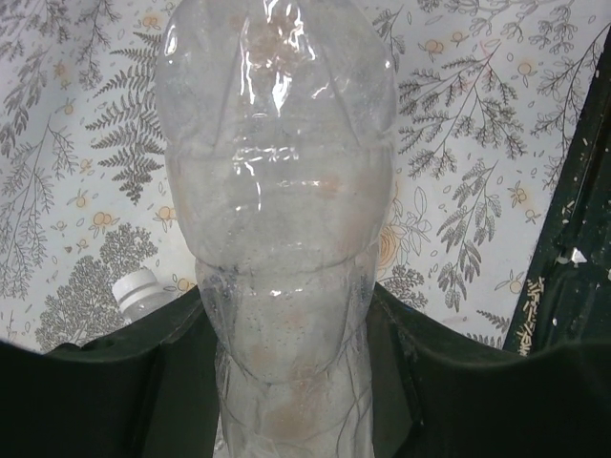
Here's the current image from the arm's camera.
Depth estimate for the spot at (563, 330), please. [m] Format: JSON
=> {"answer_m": 0.249}
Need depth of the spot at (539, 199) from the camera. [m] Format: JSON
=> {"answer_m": 0.258}
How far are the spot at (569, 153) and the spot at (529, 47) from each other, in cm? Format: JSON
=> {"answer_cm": 8.4}
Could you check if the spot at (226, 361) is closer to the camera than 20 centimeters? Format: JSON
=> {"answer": true}
